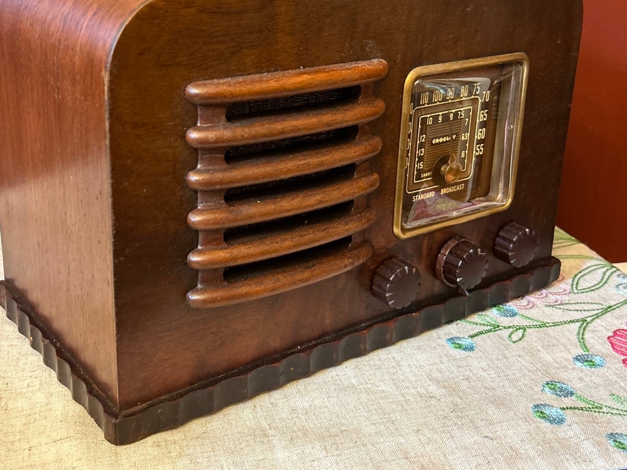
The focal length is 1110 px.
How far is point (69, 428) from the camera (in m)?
0.521
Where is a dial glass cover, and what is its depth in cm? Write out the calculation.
Location: (459, 141)
Opposite edges: (419, 231), (494, 56)
Size in pixels = sqrt((494 - 419)^2 + (231 - 56)^2) = 190 px
True size: about 10.3 cm
Distance = focal length * true size / size in pixels = 1110 * 10.3 / 190 = 60.2 cm
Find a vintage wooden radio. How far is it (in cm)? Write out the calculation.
Location: (266, 156)
Opposite edges: (2, 226), (573, 77)
Size in pixels = sqrt((573 - 2)^2 + (226 - 77)^2) = 590 px
True size: about 28.5 cm
Distance = focal length * true size / size in pixels = 1110 * 28.5 / 590 = 53.6 cm
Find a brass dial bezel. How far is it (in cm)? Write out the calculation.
Location: (404, 139)
Opposite edges: (421, 233), (490, 56)
Size in pixels = sqrt((490 - 421)^2 + (233 - 56)^2) = 190 px
True size: about 10.1 cm
Distance = focal length * true size / size in pixels = 1110 * 10.1 / 190 = 59.0 cm
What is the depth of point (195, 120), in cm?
49.2
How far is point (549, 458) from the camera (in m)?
0.515
